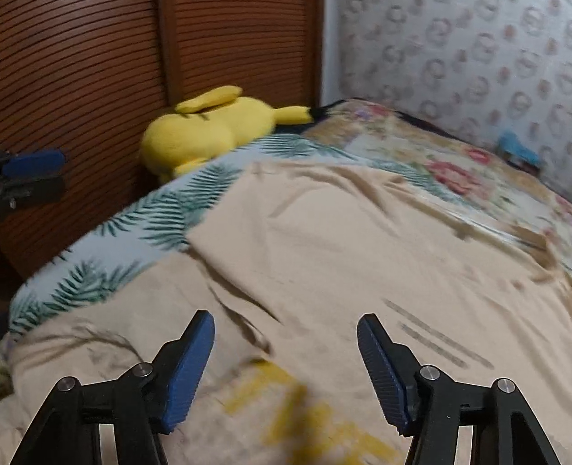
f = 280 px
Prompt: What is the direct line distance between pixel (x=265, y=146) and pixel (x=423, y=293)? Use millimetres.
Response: Around 299mm.

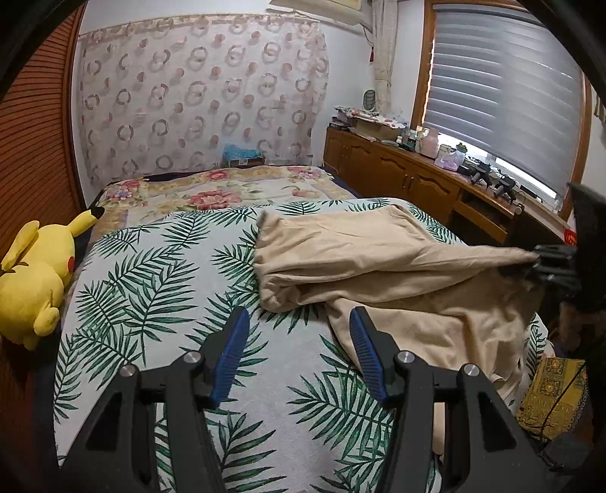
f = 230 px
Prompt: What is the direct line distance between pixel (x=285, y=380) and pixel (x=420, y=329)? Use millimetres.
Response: Around 142mm.

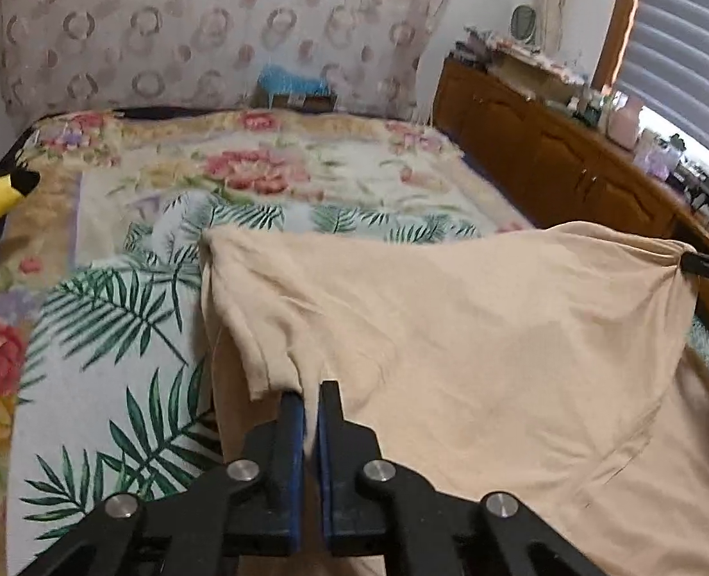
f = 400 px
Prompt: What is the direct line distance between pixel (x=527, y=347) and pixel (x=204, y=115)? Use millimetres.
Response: Around 1195mm.

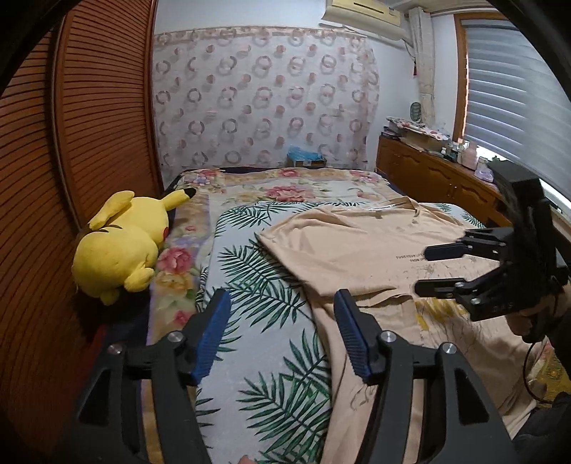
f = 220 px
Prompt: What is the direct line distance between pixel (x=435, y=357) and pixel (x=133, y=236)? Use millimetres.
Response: Around 614mm.

